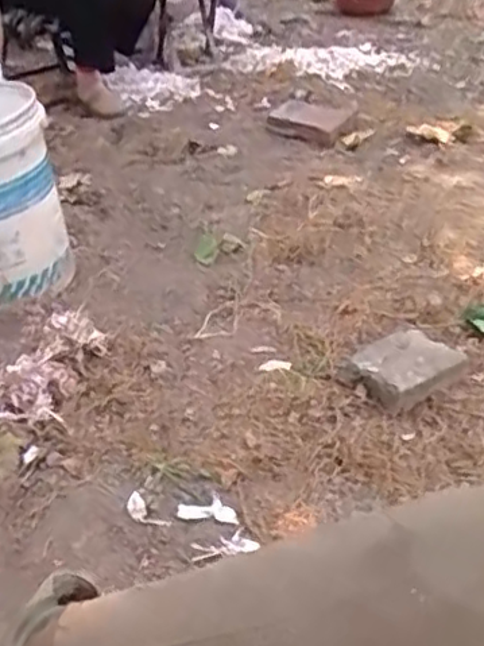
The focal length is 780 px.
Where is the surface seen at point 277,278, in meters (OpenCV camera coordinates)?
(0.071, -0.090, 1.604)

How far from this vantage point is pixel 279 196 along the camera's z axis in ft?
6.173

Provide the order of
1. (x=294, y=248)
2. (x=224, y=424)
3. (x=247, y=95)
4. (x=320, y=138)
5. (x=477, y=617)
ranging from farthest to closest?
(x=247, y=95)
(x=320, y=138)
(x=294, y=248)
(x=224, y=424)
(x=477, y=617)

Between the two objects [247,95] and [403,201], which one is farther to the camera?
[247,95]

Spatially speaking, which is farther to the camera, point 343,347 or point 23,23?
point 23,23

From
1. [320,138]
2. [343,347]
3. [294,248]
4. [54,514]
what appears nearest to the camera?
[54,514]

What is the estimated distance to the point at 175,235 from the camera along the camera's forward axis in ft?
5.814

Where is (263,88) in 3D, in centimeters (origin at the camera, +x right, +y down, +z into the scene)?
(7.2, -79.4, 271.1)

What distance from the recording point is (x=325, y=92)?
251.2 cm

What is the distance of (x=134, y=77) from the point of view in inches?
103.51

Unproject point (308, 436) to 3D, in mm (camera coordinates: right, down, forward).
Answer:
(102, 176, 1202)

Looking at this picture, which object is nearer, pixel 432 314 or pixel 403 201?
pixel 432 314

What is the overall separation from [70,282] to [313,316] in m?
0.509

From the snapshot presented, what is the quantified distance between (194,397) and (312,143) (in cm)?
104.0

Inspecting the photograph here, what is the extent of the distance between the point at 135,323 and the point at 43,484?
427mm

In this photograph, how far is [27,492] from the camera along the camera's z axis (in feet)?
3.757

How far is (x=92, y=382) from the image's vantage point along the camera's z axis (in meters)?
1.353

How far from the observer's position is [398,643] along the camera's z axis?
0.337 metres

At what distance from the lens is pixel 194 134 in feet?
7.712

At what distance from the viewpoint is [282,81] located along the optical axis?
2656mm

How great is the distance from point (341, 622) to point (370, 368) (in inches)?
36.31

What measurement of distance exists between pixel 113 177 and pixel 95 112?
64.4cm

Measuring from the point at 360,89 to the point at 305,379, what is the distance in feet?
4.960
